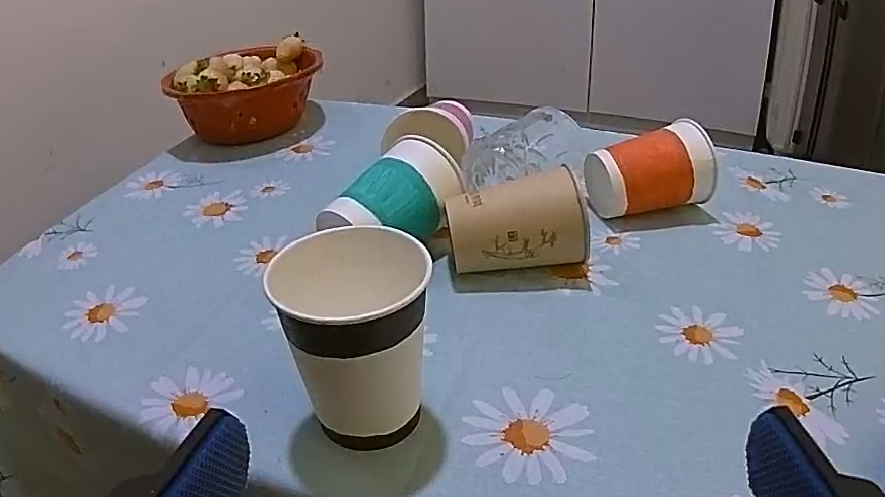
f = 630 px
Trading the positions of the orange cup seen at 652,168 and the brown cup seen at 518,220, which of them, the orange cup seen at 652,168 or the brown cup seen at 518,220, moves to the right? The brown cup.
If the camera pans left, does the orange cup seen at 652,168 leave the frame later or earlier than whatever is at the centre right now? Earlier.
